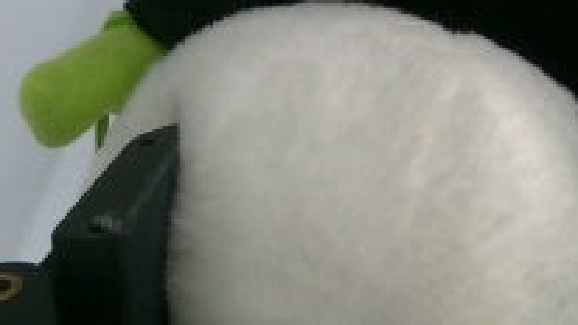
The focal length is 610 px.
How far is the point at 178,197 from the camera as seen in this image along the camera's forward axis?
9.0 centimetres

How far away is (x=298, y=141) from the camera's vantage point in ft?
0.280

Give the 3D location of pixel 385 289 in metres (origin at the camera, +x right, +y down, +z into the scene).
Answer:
(0.012, 0.016, 0.077)

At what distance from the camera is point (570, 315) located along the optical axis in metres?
0.075

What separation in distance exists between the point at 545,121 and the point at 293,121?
1.40 inches

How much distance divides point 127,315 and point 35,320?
0.012m

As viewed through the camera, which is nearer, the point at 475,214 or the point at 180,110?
the point at 475,214

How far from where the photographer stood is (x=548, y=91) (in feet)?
0.285

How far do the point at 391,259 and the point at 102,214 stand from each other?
0.036m

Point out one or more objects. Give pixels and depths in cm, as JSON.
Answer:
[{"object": "white fur", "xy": [368, 135], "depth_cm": 8.3}]

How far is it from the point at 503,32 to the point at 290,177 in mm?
50

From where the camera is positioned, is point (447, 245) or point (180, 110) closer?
point (447, 245)

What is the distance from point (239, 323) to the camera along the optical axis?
0.082 m

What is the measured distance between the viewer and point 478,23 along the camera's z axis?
0.374 ft

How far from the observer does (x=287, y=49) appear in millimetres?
92

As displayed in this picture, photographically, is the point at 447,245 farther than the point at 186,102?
No

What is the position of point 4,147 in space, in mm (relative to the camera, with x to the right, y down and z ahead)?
(-106, -6, 234)

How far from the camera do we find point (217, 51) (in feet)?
0.321
